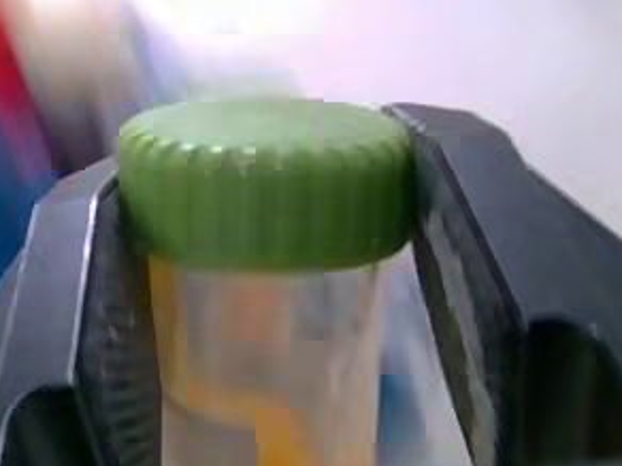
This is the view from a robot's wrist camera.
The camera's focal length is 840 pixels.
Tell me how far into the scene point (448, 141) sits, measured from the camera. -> Approx. 8.4 centimetres.
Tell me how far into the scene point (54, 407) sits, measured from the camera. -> Approx. 6.3 centimetres.
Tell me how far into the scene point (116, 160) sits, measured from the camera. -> Approx. 9.8 centimetres.
